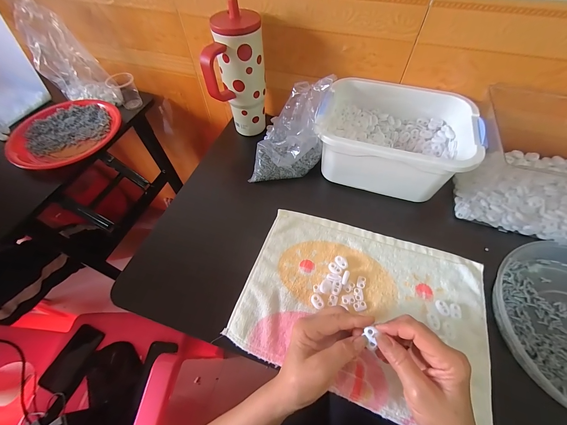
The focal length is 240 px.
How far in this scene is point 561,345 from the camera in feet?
1.057

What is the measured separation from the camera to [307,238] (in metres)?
0.415

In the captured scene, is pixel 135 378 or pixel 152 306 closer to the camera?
pixel 152 306

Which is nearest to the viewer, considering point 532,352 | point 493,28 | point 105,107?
point 532,352

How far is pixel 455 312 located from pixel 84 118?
0.884 metres

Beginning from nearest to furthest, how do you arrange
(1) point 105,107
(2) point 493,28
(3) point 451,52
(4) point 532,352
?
(4) point 532,352 < (2) point 493,28 < (3) point 451,52 < (1) point 105,107

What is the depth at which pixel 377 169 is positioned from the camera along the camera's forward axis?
0.409 meters

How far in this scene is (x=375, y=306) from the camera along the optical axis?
35.4 cm

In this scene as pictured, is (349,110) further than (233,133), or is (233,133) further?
(233,133)

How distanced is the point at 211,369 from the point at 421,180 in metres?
1.025

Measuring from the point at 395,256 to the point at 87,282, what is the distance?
1.536m

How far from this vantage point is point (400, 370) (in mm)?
248

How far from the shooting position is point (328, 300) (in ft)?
1.173

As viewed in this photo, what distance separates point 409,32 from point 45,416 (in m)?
1.201

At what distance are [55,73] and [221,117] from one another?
1.354ft

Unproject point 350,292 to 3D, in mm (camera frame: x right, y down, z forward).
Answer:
(100, 119, 363)

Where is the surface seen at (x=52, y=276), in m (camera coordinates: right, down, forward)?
(-0.717, 0.198, 0.760)

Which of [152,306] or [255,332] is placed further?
[152,306]

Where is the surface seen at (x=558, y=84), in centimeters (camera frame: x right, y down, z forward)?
(44.9, -20.9, 39.9)

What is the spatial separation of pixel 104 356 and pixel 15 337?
0.228 metres

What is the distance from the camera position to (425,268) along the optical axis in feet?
1.257

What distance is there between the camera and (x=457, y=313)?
340 millimetres

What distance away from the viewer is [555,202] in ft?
1.379
